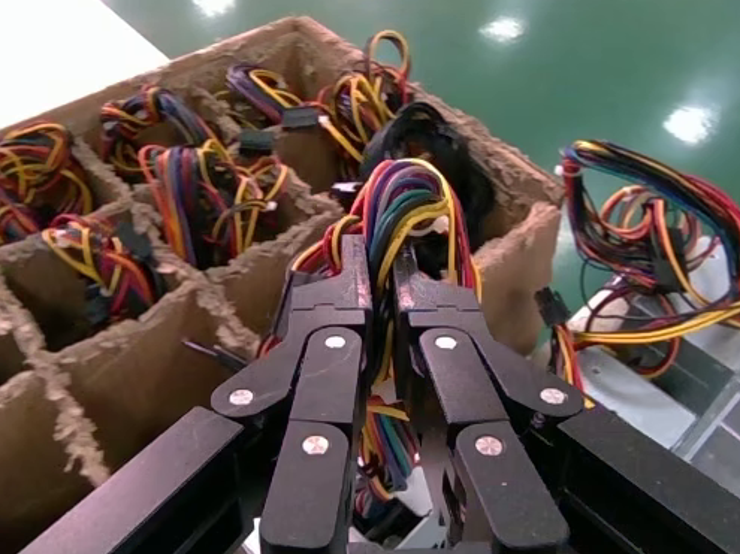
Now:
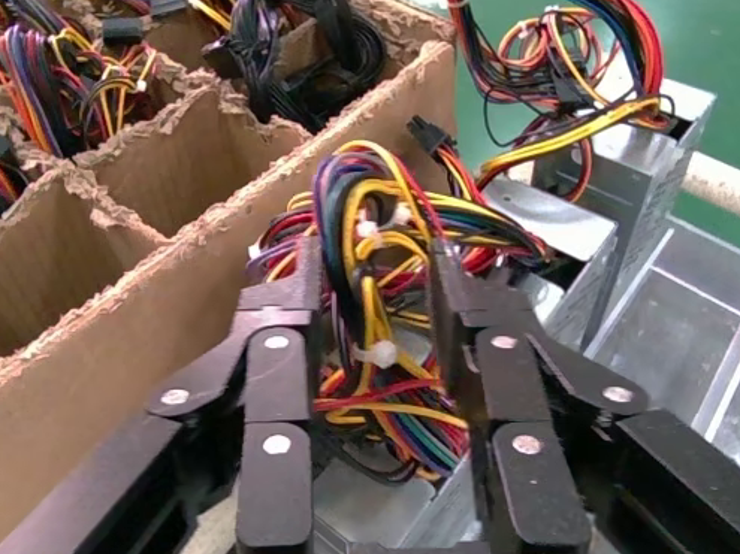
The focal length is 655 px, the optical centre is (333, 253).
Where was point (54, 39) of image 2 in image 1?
[201, 153]
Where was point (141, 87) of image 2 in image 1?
[270, 207]
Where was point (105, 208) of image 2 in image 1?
[232, 328]
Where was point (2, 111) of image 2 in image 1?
[144, 209]
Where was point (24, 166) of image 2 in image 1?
[160, 268]
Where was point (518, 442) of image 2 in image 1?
on the gripper
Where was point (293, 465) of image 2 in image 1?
on the gripper
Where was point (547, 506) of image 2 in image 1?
on the gripper
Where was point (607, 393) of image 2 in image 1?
on the gripper
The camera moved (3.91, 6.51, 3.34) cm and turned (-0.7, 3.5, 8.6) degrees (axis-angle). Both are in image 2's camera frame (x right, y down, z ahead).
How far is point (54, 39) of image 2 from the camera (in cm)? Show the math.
Same point in image 1: (201, 153)
Lens distortion: small
With the camera's turn undone = (201, 153) rotated by (0.7, -3.5, -8.6) degrees = (144, 168)
Parallax in y = 168 - 39 = 129 px
Pixels from centre = 168 - 253 = -85 px
Depth = (focal length * move down - pixels from centre * move ahead) / parallax = (655 * 6.51 - (-85) * 3.34) / 129 = (4264.05 - (-283.9)) / 129 = 4547.95 / 129 = 35.3 cm
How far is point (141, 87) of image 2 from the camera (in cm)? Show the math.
Same point in image 1: (270, 207)
Lens distortion: small
With the camera's turn undone = (270, 207) rotated by (0.7, -3.5, -8.6) degrees = (223, 212)
Parallax in y = 212 - 87 = 125 px
Pixels from centre = 212 - 253 = -41 px
Depth = (focal length * move down - pixels from centre * move ahead) / parallax = (655 * 6.51 - (-41) * 3.34) / 125 = (4264.05 - (-136.94)) / 125 = 4400.99 / 125 = 35.2 cm
